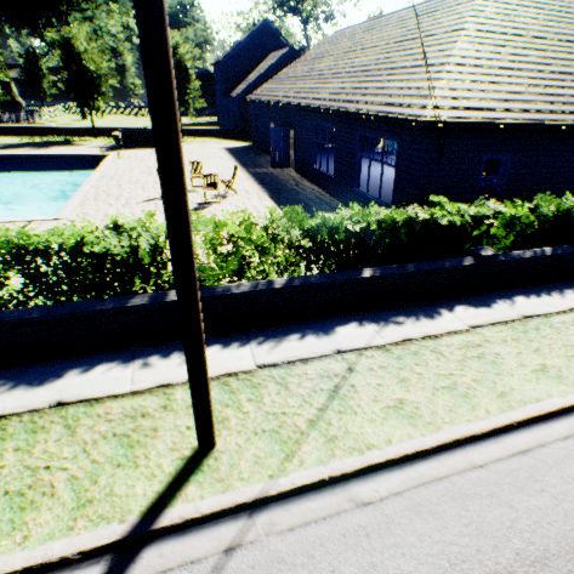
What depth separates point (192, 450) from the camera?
4.73m

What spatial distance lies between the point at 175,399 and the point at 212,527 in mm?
1890

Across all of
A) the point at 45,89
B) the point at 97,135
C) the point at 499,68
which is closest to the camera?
the point at 499,68

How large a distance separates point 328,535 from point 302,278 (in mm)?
4292

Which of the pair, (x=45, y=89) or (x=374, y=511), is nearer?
(x=374, y=511)

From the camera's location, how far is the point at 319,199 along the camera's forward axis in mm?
16103

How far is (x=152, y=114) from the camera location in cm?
311

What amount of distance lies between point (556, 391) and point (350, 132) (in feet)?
37.3

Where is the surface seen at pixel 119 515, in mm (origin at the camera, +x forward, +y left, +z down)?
(4072, 1623, 2257)

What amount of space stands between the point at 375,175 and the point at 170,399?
61.6ft

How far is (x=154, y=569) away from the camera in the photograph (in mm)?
3707

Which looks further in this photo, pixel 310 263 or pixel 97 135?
pixel 97 135

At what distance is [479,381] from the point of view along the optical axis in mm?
5628

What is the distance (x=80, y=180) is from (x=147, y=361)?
24.0m

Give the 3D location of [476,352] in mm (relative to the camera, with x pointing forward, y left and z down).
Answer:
(6281, -3231, 1114)

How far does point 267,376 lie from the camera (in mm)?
5883

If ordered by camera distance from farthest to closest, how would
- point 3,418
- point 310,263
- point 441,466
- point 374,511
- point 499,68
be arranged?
point 499,68 → point 310,263 → point 3,418 → point 441,466 → point 374,511

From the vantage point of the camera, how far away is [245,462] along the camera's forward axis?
4.54 m

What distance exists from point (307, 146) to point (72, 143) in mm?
20342

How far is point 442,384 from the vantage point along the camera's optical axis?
561cm

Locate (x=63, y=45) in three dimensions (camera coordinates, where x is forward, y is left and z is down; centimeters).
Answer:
(2950, 1572, -1728)

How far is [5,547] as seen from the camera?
386 centimetres

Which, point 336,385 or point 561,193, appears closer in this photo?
point 336,385
